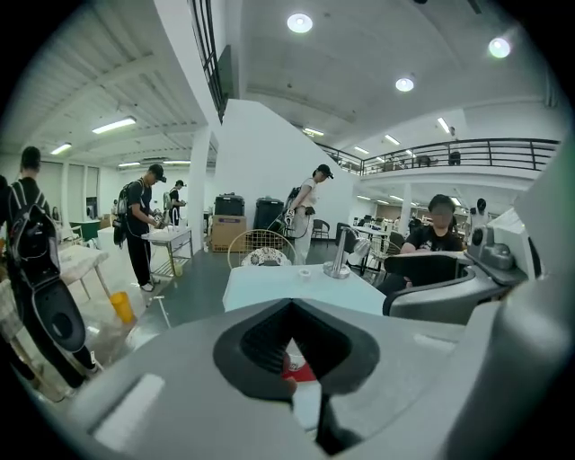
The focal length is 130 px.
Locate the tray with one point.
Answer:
[301,370]

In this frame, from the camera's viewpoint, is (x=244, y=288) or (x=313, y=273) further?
(x=313, y=273)

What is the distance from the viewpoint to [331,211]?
3.77m

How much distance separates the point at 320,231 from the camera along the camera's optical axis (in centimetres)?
363.9

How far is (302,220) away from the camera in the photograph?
1666 mm

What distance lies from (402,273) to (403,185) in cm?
547.3

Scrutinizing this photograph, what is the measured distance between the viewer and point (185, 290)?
1175 mm

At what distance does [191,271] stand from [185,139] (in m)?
3.62

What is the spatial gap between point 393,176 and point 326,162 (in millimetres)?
2554

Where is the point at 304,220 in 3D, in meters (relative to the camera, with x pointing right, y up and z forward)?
(0.180, 0.144, 1.666)

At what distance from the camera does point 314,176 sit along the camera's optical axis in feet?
5.45

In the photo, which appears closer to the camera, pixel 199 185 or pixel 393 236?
pixel 393 236

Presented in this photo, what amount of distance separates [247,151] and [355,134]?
18.896ft

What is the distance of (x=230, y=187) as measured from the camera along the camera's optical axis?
2.90 m

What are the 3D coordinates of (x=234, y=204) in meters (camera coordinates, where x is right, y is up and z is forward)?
(-1.048, 0.526, 2.431)

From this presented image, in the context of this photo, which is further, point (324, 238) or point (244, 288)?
point (324, 238)

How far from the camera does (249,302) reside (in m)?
0.41

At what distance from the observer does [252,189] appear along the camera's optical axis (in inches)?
119.90
